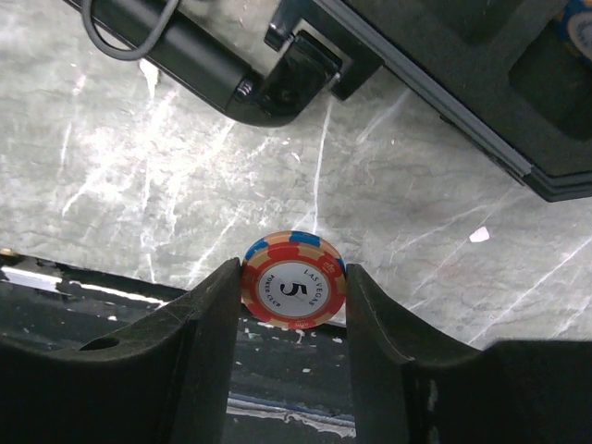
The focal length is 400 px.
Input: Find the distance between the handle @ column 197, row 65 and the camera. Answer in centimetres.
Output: 15.5 cm or so.
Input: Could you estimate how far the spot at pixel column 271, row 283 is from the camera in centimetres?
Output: The camera is 14.5 cm from the spot at pixel column 271, row 283.
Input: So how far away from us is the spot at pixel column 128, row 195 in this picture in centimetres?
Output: Looks like 20.3 cm.
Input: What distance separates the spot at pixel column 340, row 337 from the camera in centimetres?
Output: 23.5 cm or so.
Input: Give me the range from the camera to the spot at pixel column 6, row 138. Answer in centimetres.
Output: 19.4 cm, roughly.
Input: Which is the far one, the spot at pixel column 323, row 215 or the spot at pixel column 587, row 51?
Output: The spot at pixel column 323, row 215 is farther.
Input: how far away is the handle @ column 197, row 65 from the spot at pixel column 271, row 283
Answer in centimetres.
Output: approx 8.8 cm
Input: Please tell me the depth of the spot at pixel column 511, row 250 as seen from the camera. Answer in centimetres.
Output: It's about 20.7 cm away.
